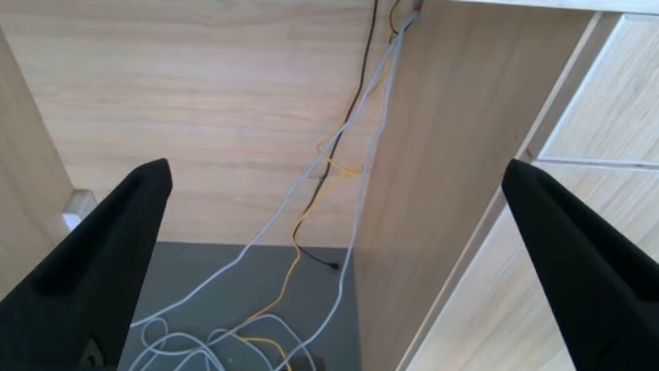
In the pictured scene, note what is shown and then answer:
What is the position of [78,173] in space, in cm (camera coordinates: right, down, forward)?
(-59.1, -2.7, 102.7)

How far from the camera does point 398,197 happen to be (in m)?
0.78

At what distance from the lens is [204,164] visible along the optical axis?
1.01m

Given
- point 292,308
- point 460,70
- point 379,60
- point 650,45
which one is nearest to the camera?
point 650,45

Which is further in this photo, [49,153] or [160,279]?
[160,279]

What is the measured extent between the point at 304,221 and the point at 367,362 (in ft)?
1.22

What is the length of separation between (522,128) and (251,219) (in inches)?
33.60

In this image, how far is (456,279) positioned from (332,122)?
0.50 m

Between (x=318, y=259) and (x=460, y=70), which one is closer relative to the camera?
(x=460, y=70)

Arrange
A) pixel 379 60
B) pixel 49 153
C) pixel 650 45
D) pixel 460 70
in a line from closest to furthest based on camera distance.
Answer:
pixel 650 45 → pixel 460 70 → pixel 379 60 → pixel 49 153

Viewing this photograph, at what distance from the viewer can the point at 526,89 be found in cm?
38.4

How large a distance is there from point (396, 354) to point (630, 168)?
489 mm

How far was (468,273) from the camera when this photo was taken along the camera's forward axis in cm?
49.2

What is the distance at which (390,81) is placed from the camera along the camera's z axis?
2.768 feet

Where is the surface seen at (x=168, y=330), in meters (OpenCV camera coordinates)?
(-0.385, 0.349, 1.046)

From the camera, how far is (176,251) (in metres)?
1.18

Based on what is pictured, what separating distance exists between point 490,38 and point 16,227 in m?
0.89

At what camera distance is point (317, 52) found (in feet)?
2.70

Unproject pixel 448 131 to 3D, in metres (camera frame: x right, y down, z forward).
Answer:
(0.149, -0.067, 0.569)

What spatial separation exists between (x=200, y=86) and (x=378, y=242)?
18.67 inches

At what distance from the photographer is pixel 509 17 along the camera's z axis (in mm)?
431

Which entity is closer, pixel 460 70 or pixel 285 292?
pixel 460 70

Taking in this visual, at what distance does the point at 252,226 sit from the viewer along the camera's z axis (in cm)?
116.3
